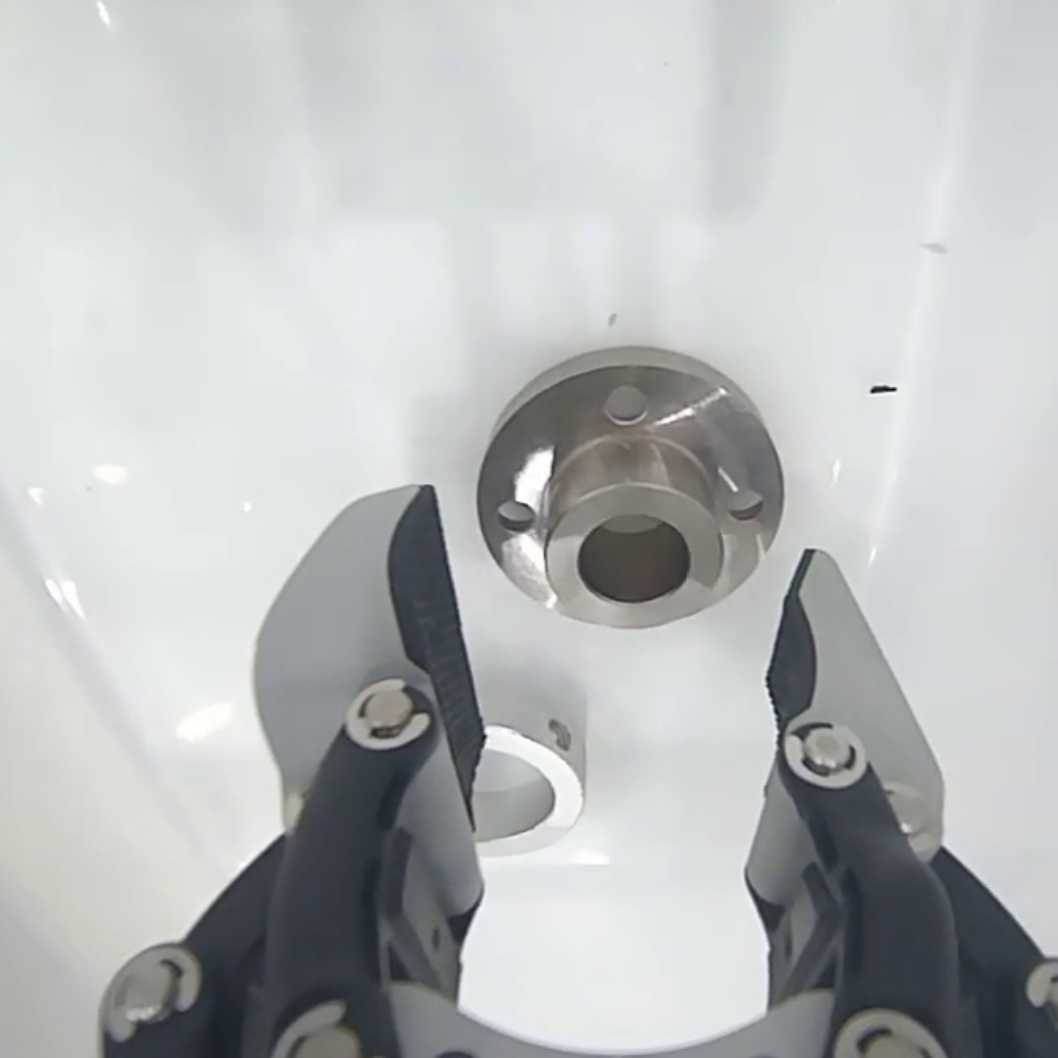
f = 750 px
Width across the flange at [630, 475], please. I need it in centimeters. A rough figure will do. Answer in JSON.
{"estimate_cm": 5}

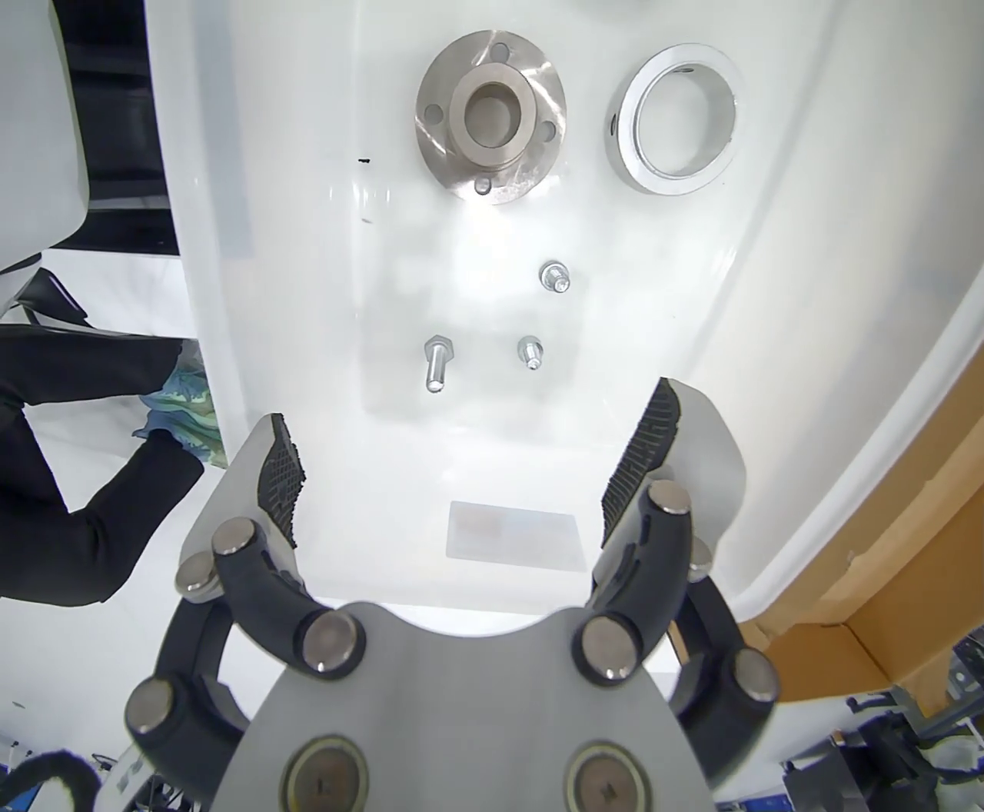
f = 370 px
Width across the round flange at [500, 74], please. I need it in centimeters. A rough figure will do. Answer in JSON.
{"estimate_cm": 6}

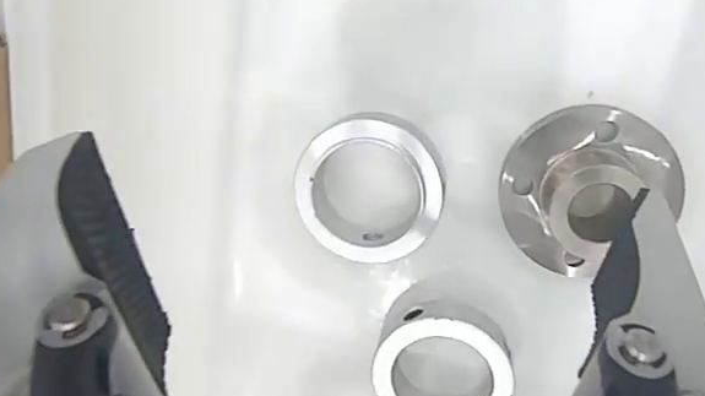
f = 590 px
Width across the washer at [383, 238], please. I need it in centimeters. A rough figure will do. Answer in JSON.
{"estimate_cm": 5}

